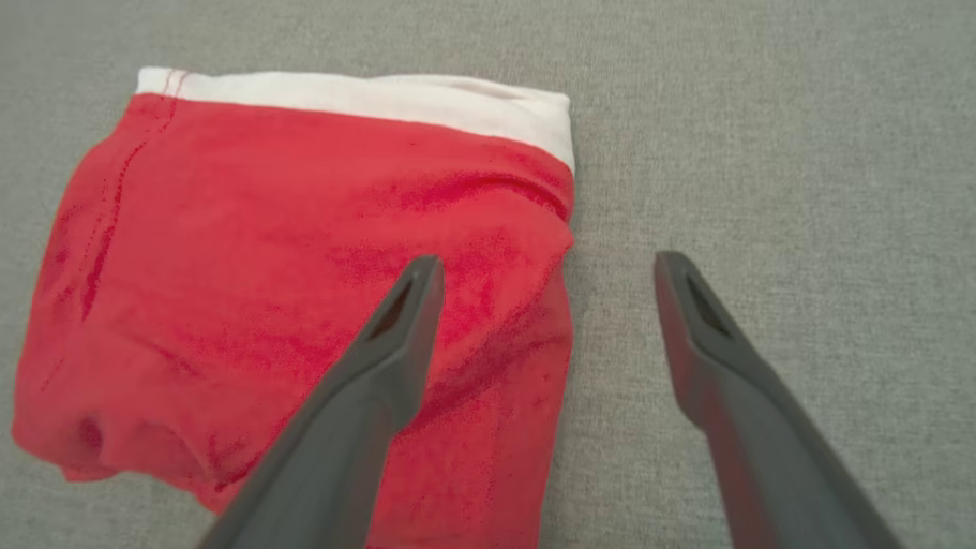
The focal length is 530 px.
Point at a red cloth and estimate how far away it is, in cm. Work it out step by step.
Location: (271, 270)
Opposite edges: (40, 271), (570, 352)
Size in the image = sqrt((570 - 40)**2 + (352 - 271)**2) = 536 px
True size ~ 16.9 cm
Distance = focal length * true size / size in the image = 530 * 16.9 / 536 = 16.7 cm
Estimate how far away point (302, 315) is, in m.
0.152
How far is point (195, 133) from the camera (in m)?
0.178
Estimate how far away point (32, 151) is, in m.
0.261
